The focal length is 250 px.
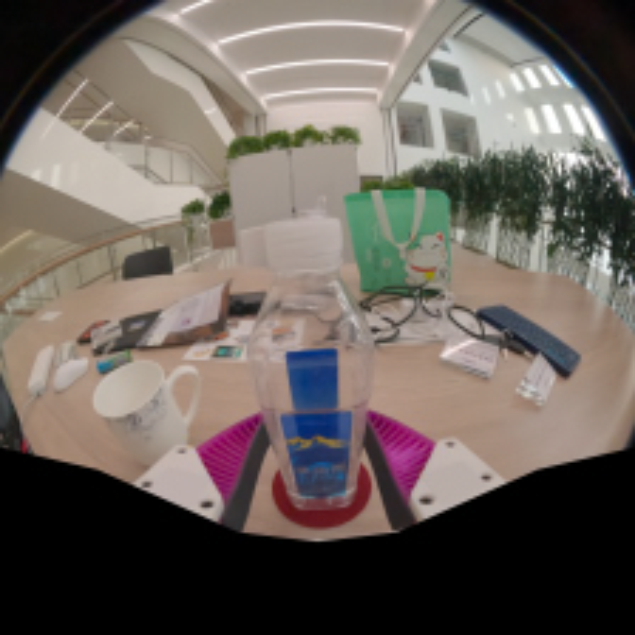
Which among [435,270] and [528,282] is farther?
[528,282]

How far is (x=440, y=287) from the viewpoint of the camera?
55.8 cm

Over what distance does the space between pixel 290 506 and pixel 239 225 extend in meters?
3.045

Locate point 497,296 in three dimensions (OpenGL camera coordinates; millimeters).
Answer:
(515, 57, -576)

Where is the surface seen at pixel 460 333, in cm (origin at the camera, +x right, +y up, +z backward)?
(25.5, -3.1, -39.5)

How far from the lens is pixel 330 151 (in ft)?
7.991

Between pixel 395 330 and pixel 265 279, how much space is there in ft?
1.712

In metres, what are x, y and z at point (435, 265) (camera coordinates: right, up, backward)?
(0.278, 0.123, -0.540)

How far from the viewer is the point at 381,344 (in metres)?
0.403

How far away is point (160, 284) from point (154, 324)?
0.525m

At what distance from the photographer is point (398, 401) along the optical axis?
280mm

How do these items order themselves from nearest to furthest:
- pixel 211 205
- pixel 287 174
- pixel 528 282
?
pixel 528 282
pixel 287 174
pixel 211 205

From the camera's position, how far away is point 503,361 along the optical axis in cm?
31.7

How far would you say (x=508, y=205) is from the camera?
207.1 cm

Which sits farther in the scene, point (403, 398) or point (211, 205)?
point (211, 205)

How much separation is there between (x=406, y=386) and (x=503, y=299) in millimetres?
499

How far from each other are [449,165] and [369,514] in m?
4.509

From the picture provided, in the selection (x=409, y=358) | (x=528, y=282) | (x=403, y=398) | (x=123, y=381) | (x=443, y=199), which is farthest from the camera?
(x=528, y=282)

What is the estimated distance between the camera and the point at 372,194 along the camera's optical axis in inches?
20.43

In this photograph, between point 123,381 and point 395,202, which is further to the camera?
point 395,202

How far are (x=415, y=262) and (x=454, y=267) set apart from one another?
43.9 cm

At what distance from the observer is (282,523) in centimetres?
14.8

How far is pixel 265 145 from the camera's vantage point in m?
2.432
